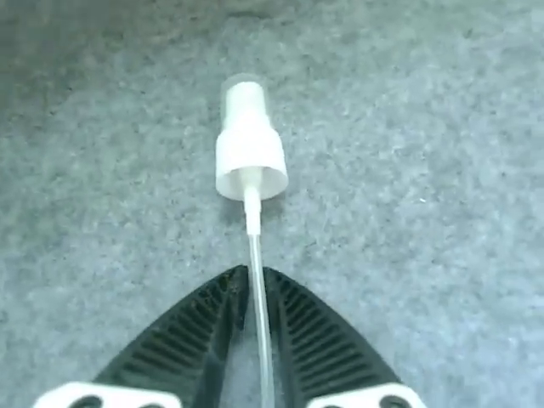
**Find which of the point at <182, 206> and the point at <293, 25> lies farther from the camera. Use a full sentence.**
As for the point at <182, 206> and the point at <293, 25>, the farther away is the point at <293, 25>.

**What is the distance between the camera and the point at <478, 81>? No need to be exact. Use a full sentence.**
Looking through the camera, the point at <478, 81> is about 15 centimetres away.

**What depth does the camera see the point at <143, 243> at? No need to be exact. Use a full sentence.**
Seen from the camera, the point at <143, 243> lies at a depth of 13 centimetres.

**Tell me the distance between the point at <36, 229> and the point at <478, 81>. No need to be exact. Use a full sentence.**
The estimated distance from the point at <478, 81> to the point at <36, 229> is 17 centimetres.

